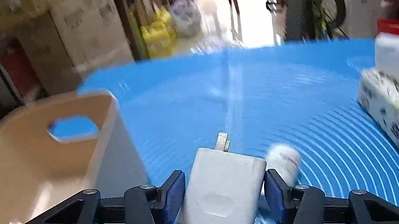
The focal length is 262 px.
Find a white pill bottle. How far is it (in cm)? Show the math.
Position in the image: (283, 158)
Opposite edges: (268, 150), (299, 172)
Span in the image = √((299 − 268)² + (172 − 150)²) = 38 px
Real span ≈ 3.9 cm
Depth = focal length × real span ÷ span in the image = 262 × 3.9 ÷ 38 = 26.9 cm
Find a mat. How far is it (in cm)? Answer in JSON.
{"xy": [331, 115], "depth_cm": 33.0}
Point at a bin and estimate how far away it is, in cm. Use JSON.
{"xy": [34, 157], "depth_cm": 29.0}
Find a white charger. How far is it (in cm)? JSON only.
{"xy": [223, 195], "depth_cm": 12.0}
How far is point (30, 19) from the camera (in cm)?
61.2
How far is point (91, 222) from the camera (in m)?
0.067
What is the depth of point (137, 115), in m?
0.402
